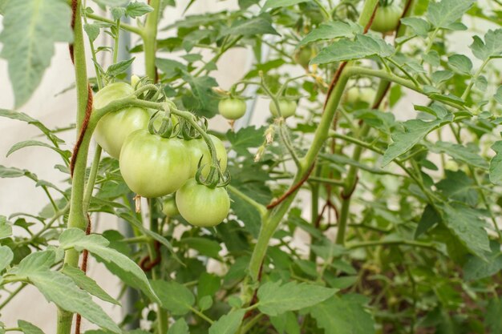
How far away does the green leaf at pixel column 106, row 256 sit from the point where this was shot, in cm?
72.7 cm

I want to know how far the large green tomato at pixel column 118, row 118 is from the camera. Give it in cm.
79.1 cm

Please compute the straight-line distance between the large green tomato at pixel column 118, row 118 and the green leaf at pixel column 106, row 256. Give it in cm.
13.6 cm

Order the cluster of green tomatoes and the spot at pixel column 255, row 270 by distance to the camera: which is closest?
The cluster of green tomatoes

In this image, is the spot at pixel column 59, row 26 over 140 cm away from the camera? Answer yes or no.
No

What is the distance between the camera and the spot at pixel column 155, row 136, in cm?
77.4 cm

